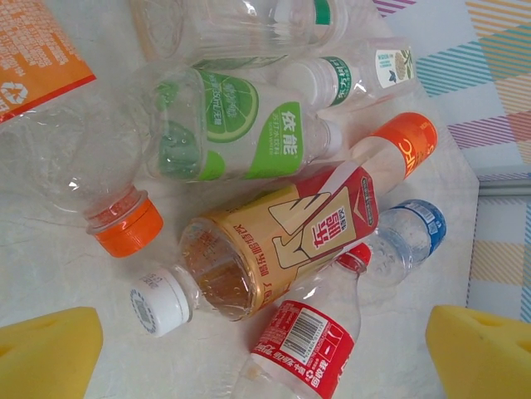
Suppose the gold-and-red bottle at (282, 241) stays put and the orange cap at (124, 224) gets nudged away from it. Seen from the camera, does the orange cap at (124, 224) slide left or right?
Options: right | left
left
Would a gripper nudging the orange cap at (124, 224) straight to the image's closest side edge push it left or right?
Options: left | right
left
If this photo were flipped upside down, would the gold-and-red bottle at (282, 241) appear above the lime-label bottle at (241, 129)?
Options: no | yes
yes
